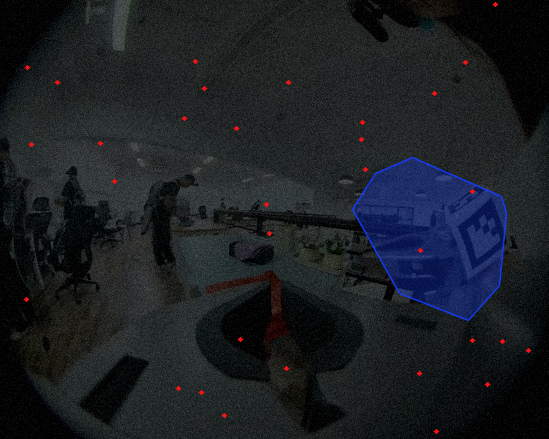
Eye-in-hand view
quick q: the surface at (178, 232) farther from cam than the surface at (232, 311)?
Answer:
Yes
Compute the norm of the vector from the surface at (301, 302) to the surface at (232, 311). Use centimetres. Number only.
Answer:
4.5
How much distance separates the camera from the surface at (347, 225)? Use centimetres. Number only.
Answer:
84.8
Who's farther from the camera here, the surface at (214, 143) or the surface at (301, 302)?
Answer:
surface at (214, 143)
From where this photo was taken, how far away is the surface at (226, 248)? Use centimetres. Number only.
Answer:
89.7
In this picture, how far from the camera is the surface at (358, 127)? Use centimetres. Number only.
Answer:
264.2
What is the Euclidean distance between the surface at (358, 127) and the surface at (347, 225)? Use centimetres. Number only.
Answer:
346.0
